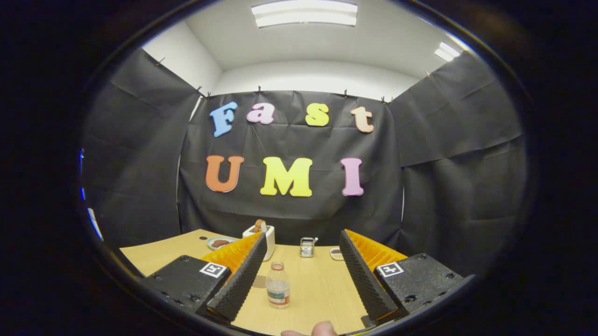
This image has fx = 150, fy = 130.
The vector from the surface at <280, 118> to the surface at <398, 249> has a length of 1.520 m.
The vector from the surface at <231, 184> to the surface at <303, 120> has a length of 0.793 m.
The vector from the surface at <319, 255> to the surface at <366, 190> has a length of 0.599 m.
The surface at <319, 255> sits 0.678 m from the camera.
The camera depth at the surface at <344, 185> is 1.005 m.
